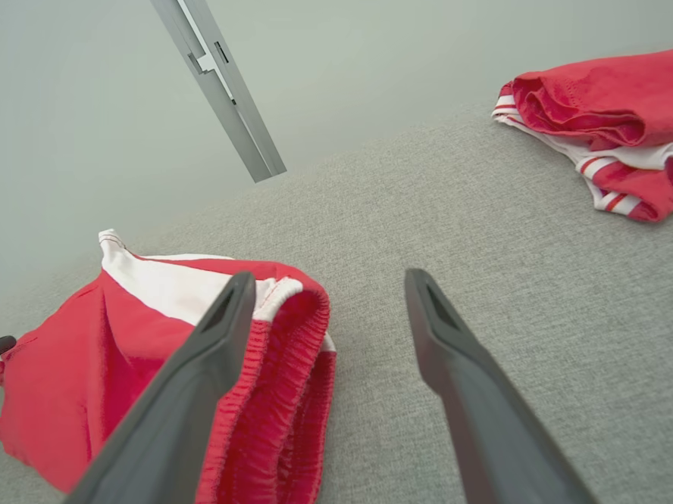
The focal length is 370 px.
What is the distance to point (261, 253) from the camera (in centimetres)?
29.6

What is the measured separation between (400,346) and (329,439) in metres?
0.06

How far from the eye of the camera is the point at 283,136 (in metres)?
0.71

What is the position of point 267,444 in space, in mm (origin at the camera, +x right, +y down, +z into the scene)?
(-26, 74, 141)

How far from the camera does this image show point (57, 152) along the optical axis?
710 millimetres

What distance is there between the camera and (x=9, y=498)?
20.4cm

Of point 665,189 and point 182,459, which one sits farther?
point 665,189

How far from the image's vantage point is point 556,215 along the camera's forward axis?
0.22 m

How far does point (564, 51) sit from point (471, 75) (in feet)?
0.52

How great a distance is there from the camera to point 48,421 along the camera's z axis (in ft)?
0.70

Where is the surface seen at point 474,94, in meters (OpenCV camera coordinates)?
(0.249, -0.285, 0.684)

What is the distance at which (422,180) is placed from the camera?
29.7 cm

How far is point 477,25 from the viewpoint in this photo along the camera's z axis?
620 millimetres

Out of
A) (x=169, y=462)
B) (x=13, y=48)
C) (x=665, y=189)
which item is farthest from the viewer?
(x=13, y=48)

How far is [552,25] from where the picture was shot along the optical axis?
0.62m

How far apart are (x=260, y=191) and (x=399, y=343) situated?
0.875 ft

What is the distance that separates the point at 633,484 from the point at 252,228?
0.29 m

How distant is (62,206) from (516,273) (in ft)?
2.99

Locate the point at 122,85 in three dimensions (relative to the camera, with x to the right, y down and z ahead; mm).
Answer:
(-386, -302, 647)

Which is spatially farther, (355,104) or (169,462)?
(355,104)

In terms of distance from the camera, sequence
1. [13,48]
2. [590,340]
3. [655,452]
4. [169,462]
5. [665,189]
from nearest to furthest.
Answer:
[169,462] → [655,452] → [590,340] → [665,189] → [13,48]

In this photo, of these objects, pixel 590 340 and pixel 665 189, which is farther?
pixel 665 189

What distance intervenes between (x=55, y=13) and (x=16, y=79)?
5.89 inches
